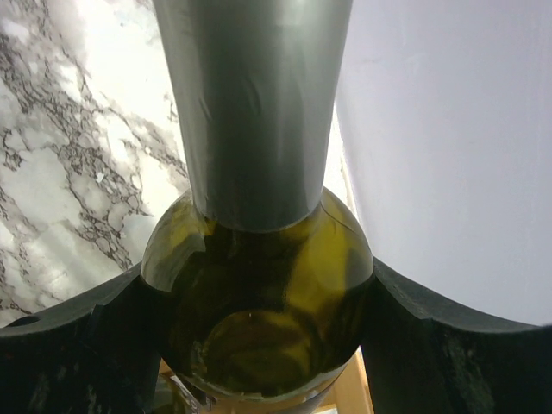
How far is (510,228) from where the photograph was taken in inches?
16.20

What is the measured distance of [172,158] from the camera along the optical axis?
322 millimetres

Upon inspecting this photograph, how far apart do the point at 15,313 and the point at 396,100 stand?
444mm

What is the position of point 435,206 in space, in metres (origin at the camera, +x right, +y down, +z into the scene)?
(0.218, -0.004, 0.469)

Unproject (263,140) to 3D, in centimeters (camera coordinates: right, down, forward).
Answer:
(-0.3, -1.5, 7.1)

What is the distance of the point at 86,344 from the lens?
72 millimetres

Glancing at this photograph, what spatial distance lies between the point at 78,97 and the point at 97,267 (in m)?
0.141

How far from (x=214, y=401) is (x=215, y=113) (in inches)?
2.95

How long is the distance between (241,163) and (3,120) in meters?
0.247

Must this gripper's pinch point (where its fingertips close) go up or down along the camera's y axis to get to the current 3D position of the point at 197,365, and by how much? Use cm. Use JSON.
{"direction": "down", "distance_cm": 2.0}

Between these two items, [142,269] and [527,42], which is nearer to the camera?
[142,269]

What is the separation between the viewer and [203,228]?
89 millimetres

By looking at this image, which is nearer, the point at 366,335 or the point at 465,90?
the point at 366,335

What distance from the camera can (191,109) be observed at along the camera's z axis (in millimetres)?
70

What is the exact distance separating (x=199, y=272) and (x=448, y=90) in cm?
38.7

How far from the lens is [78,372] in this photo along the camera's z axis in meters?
0.069

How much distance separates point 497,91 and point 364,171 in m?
0.207

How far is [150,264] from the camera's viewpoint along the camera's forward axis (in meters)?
0.099

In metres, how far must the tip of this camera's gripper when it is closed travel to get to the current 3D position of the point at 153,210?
0.203

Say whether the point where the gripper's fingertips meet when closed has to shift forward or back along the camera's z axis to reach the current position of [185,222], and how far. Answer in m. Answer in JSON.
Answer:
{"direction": "back", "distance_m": 0.054}

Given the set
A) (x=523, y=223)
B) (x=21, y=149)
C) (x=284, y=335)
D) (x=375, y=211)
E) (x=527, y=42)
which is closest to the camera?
(x=284, y=335)

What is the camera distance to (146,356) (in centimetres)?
10.4

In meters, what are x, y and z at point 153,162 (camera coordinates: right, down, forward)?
(-0.116, -0.043, 0.310)

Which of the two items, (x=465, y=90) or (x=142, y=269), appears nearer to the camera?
(x=142, y=269)

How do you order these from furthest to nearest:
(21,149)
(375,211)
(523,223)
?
(375,211) > (523,223) > (21,149)

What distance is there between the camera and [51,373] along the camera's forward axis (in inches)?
2.42

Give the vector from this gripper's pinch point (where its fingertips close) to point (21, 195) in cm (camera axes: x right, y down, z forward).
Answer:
(-18.4, -3.0, 9.6)
